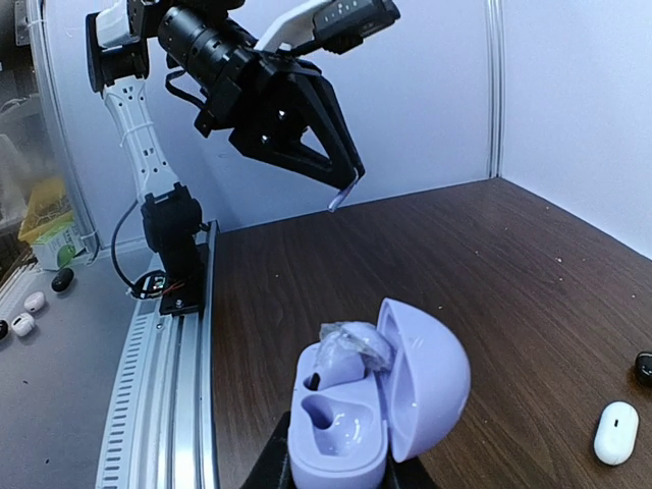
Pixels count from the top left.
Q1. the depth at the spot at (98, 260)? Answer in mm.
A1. Its depth is about 628 mm.

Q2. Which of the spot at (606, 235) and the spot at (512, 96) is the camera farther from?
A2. It's the spot at (512, 96).

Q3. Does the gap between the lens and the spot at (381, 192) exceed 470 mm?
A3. Yes.

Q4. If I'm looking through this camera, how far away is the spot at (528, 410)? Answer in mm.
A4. Somewhere near 268 mm.

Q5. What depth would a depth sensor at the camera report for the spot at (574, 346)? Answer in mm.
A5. It's 320 mm away.

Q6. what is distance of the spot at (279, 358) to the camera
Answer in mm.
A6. I'd estimate 373 mm.

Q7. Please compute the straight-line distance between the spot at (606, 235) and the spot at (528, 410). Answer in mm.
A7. Straight line: 450 mm.

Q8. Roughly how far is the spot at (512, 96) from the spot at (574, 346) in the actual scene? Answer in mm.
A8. About 649 mm apart.

